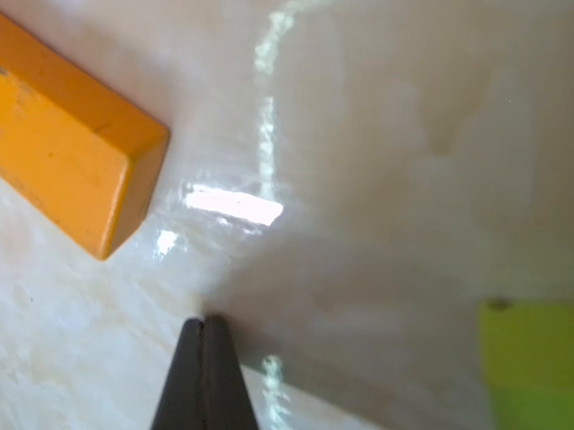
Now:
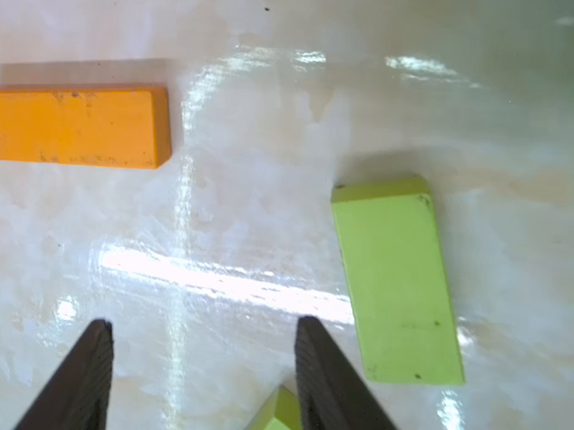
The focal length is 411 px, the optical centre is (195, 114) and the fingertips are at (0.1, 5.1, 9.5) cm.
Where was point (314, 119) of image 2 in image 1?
[433, 148]
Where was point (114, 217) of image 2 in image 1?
[89, 276]
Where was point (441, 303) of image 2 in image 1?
out of view
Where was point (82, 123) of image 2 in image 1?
[9, 126]
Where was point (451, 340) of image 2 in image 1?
out of view
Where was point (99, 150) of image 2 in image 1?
[40, 194]
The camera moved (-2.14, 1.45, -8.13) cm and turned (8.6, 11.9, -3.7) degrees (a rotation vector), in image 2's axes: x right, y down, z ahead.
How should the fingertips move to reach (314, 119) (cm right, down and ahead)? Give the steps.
Same point in image 1: (433, 148)
Lens distortion: small
Without the rotation = (433, 148) rotated by (-8.6, -11.9, 3.7) degrees = (330, 217)
Disparity in y = 217 - 119 = 98 px
Pixels from centre = 217 - 114 = 103 px
Depth = (focal length * move down - pixels from centre * move ahead) / disparity = (411 * 1.45 - 103 * (-8.13)) / 98 = (595.95 - (-837.39)) / 98 = 1433.34 / 98 = 14.6 cm
Right of the camera = (x - centre x) * depth / focal length = (314 - 195) * 14.6 / 411 = 4.2 cm
Down from the camera = (y - centre y) * depth / focal length = (119 - 114) * 14.6 / 411 = 0.2 cm
Offset = (right, down, depth) - fingertips = (4.2, 0.2, 14.6) - (0.1, 5.1, 9.5) = (4.1, -4.9, 5.1) cm
Between the fingers? no
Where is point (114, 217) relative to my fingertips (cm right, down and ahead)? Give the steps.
Same point in image 1: (89, 276)
Lens distortion: small
Without the rotation = (89, 276) rotated by (-8.6, -11.9, 3.7) degrees = (-36, 359)
Disparity in x = -36 - 114 = -150 px
Pixels from centre = -36 - 195 = -231 px
Depth = (focal length * move right - pixels from centre * move ahead) / disparity = (411 * (-2.14) - (-231) * (-8.13)) / (-150) = (-879.54 - 1878.03) / (-150) = -2757.57 / (-150) = 18.4 cm
Right of the camera: about -3.6 cm
Down from the camera: about 4.3 cm
Offset = (right, down, depth) - fingertips = (-3.6, 4.3, 18.4) - (0.1, 5.1, 9.5) = (-3.7, -0.8, 8.9) cm
Between the fingers? no
